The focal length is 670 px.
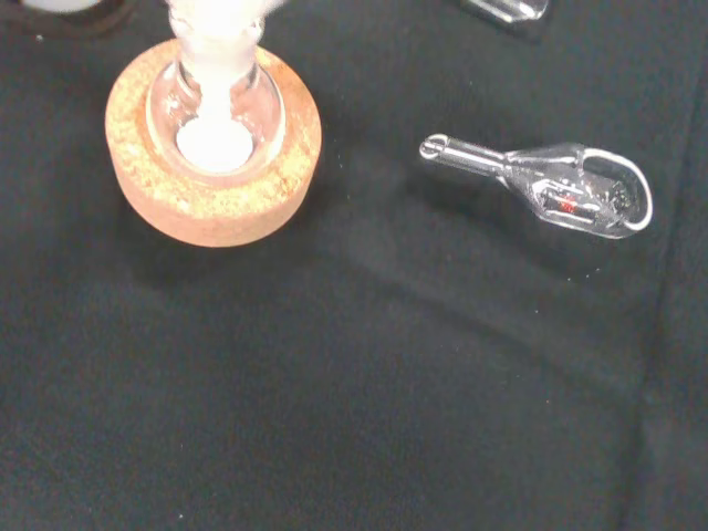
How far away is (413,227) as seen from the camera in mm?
290

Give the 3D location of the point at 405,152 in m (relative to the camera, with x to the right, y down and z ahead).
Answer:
(0.022, -0.051, 0.302)

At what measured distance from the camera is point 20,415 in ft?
0.759

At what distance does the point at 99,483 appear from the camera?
230mm

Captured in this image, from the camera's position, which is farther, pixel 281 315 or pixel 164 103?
pixel 281 315

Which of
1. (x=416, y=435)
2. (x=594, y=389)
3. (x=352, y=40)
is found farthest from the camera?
(x=352, y=40)

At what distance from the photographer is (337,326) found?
0.267 meters

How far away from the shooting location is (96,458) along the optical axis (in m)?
0.232

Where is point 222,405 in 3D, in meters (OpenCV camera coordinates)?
(-0.049, 0.051, 0.247)

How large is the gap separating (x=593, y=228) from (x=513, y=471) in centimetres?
11.2

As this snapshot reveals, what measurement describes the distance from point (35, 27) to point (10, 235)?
92mm

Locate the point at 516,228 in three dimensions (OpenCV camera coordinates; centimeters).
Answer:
(7.1, -1.7, 30.2)

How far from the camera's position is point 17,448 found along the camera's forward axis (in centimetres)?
22.8

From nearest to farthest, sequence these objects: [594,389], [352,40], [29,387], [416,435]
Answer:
[29,387] → [416,435] → [594,389] → [352,40]

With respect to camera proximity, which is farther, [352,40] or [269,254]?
[352,40]

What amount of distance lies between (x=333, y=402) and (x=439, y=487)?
0.168ft

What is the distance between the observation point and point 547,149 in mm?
294

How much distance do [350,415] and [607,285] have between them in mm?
132

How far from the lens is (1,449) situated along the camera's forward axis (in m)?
0.227

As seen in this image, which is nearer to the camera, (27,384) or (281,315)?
(27,384)

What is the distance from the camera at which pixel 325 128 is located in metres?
0.296

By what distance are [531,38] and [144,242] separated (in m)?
0.215

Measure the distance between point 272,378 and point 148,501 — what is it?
59mm
